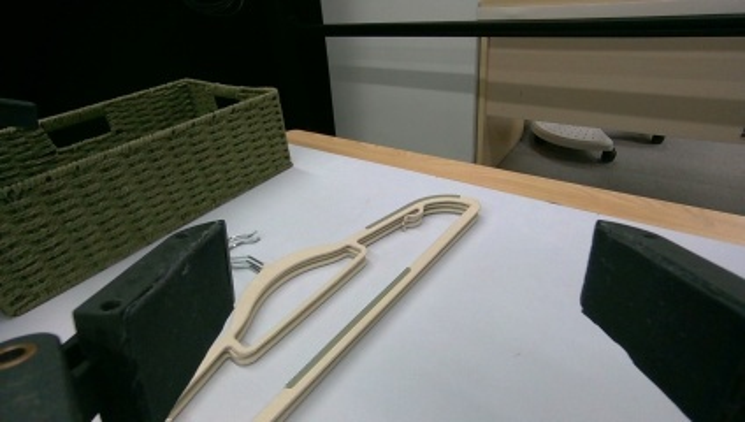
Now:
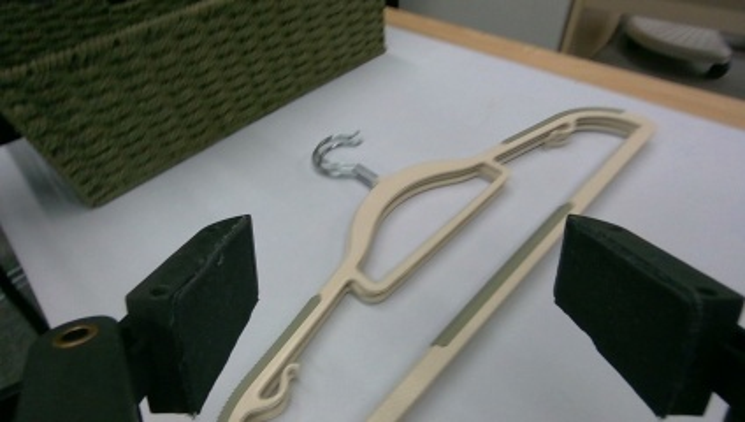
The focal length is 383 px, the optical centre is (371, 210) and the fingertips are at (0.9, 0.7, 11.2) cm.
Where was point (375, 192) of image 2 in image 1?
[259, 276]
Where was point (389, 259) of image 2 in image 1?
[263, 328]
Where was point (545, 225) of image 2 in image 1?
[387, 288]
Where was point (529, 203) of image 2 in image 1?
[385, 272]
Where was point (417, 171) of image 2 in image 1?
[295, 256]
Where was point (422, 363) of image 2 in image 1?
[272, 402]
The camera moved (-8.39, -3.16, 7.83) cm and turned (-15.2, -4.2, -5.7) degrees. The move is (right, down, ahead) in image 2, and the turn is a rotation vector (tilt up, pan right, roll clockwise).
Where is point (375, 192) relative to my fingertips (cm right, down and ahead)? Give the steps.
Match in image 1: (259, 276)
Lens distortion: small
Corrected for the turn = (259, 276) rotated by (15.2, 4.2, 5.7) degrees = (289, 164)
Shift in x = 289 − 375 = -86 px
Pixels from centre = 289 − 371 = -82 px
Depth = (focal length × move right − pixels from centre × move ahead) ÷ shift = (383 × (-8.39) − (-82) × 7.83) ÷ (-86) = (-3213.37 − (-642.06)) ÷ (-86) = -2571.31 ÷ (-86) = 29.9 cm
Right of the camera = (x − centre x) × depth ÷ focal length = (375 − 371) × 29.9 ÷ 383 = 0.3 cm
Down from the camera = (y − centre y) × depth ÷ focal length = (192 − 210) × 29.9 ÷ 383 = -1.4 cm
Offset = (right, down, depth) − fingertips = (0.3, -1.4, 29.9) − (0.9, 0.7, 11.2) = (-0.6, -2.1, 18.7) cm
Would the fingertips close on that exact spot? no
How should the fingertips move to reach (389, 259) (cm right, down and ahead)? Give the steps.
Match in image 1: (263, 328)
Lens distortion: small
Corrected for the turn = (263, 328) rotated by (15.2, 4.2, 5.7) degrees = (291, 213)
Shift in x = 291 − 389 = -98 px
Pixels from centre = 291 − 371 = -80 px
Depth = (focal length × move right − pixels from centre × move ahead) ÷ shift = (383 × (-8.39) − (-80) × 7.83) ÷ (-98) = (-3213.37 − (-626.4)) ÷ (-98) = -2586.97 ÷ (-98) = 26.4 cm
Right of the camera = (x − centre x) × depth ÷ focal length = (389 − 371) × 26.4 ÷ 383 = 1.2 cm
Down from the camera = (y − centre y) × depth ÷ focal length = (259 − 210) × 26.4 ÷ 383 = 3.4 cm
Offset = (right, down, depth) − fingertips = (1.2, 3.4, 26.4) − (0.9, 0.7, 11.2) = (0.3, 2.7, 15.2) cm
Would the fingertips close on that exact spot? no
